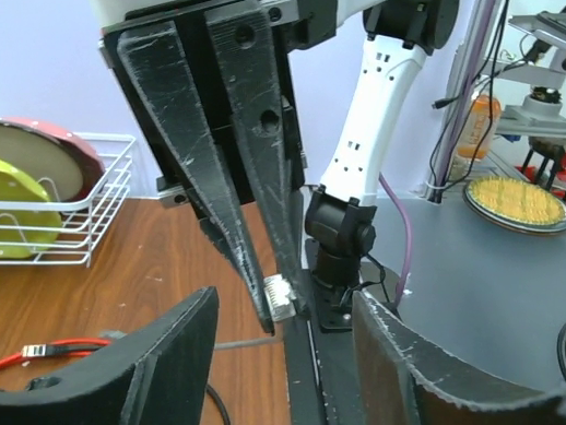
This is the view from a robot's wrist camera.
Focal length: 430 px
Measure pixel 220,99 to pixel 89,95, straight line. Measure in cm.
68 cm or so.

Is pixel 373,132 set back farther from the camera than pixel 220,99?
yes

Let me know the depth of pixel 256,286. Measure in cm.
Approximately 17 cm.

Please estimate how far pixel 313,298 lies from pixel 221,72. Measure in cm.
About 46 cm, straight-line.

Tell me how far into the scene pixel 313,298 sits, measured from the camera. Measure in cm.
Depth: 59 cm.

